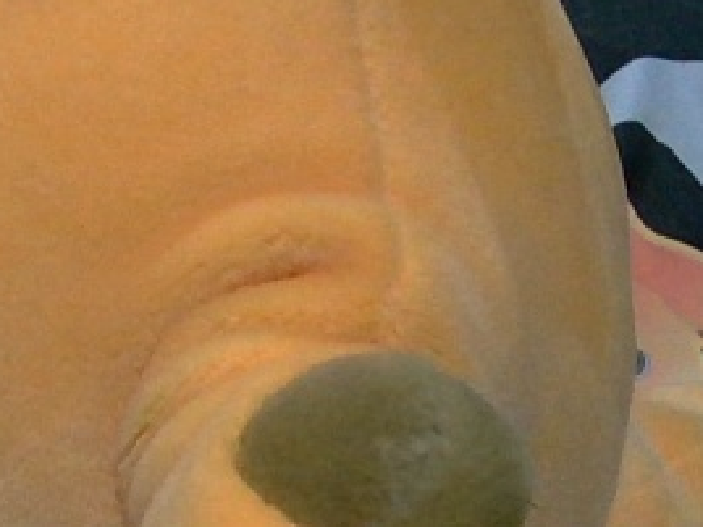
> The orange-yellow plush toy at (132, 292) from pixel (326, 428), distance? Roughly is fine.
0.03 metres.
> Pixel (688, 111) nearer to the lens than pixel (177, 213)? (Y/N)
N.
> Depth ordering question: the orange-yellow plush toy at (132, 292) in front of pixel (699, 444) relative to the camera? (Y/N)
Y.
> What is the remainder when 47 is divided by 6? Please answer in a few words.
The remainder is 5.
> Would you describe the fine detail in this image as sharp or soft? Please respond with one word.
Soft
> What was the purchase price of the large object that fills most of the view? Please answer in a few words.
The photo cannot show that.
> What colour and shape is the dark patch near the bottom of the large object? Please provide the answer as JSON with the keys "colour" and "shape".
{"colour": "olive green", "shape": "rounded oval"}
